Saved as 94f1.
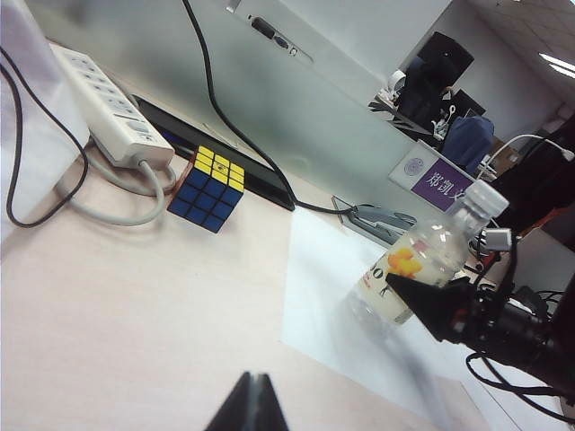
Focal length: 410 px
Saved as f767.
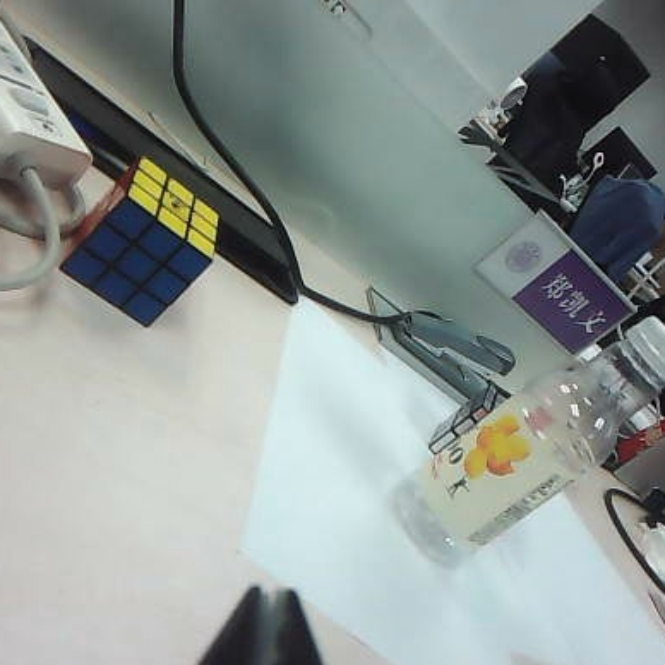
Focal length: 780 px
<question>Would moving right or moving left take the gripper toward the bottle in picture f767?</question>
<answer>right</answer>
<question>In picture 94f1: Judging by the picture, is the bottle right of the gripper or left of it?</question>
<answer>right</answer>
